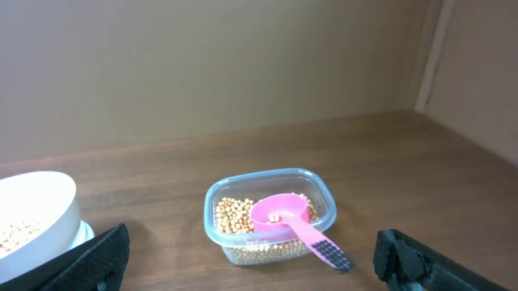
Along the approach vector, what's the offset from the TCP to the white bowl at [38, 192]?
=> 23.1 cm
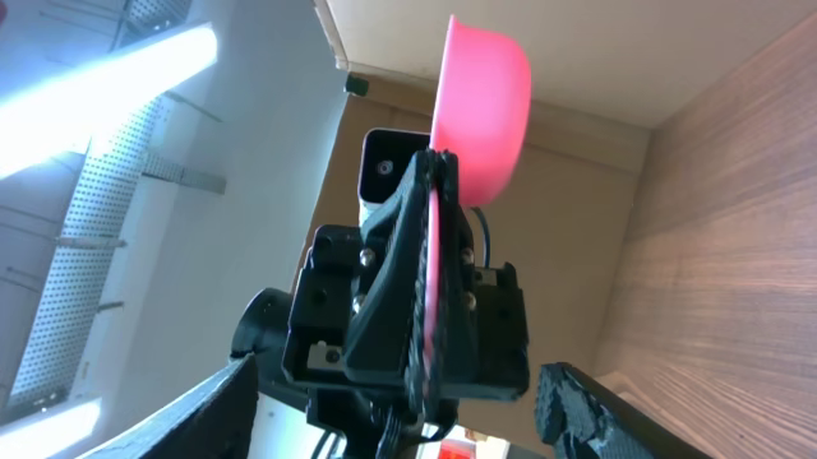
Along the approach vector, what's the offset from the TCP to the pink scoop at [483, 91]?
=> 6.6 cm
